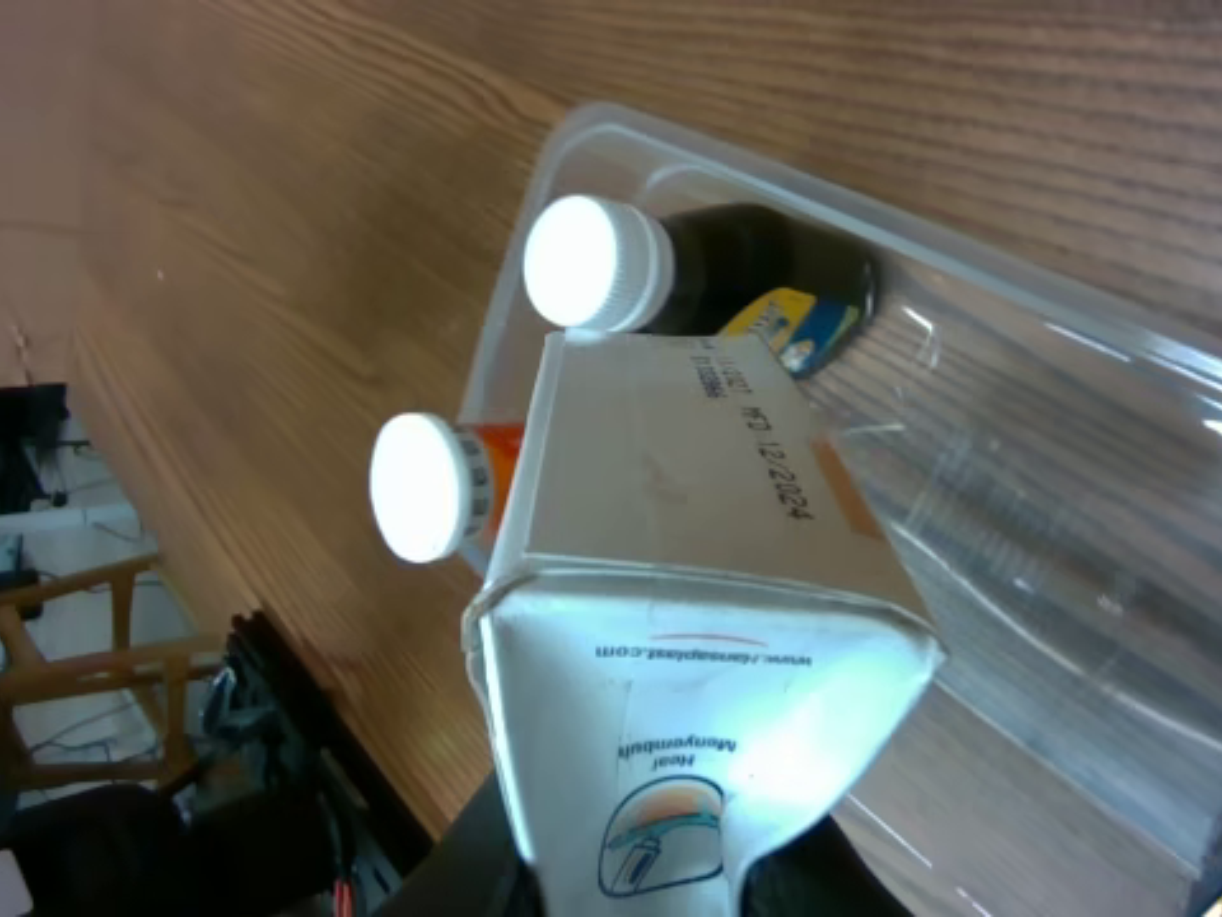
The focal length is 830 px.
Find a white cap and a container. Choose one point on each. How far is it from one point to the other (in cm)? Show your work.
White cap: at (599, 255), depth ≈ 17.8 cm
Container: at (1169, 518), depth ≈ 21.3 cm
Offset in the image plane ≈ 15.8 cm
Depth offset = 21.3 - 17.8 = 3.5 cm
Straight-line distance = sqrt(offset in the image plane^2 + depth offset^2) = sqrt(15.8^2 + 3.5^2) = 16.2 cm
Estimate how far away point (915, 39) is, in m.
0.247
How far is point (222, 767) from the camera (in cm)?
47.2
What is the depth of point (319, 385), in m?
0.471
